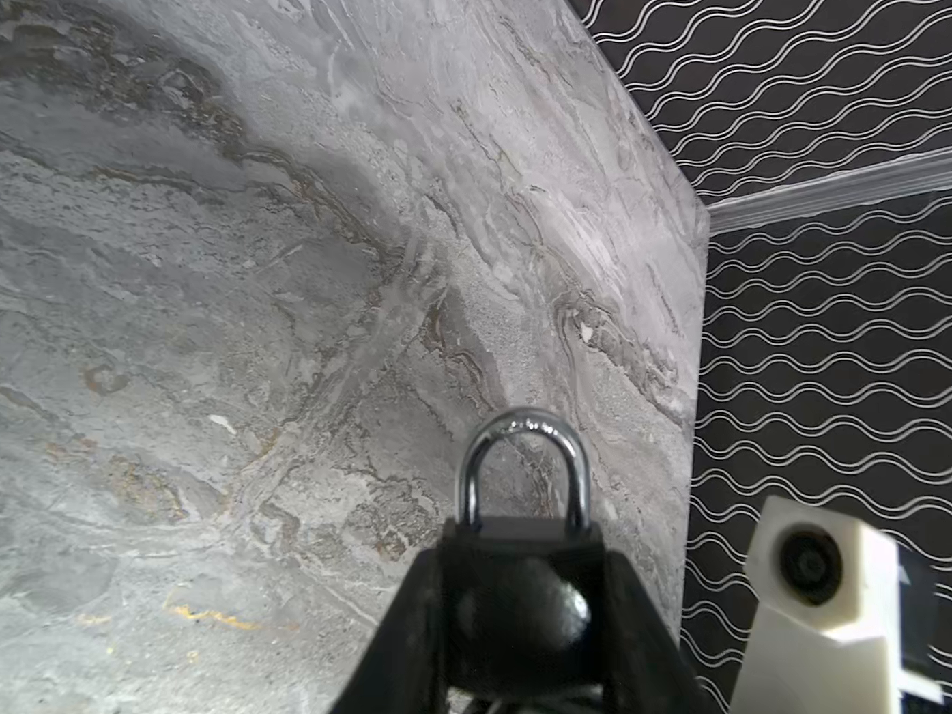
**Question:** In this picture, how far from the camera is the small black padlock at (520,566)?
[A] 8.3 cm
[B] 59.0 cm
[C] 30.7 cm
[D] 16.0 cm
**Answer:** A

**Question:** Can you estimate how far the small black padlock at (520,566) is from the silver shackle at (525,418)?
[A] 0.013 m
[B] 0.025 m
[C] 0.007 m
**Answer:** B

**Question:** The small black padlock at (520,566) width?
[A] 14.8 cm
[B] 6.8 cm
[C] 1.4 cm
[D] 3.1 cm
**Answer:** D

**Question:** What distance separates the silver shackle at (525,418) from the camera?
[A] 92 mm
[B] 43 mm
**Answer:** A

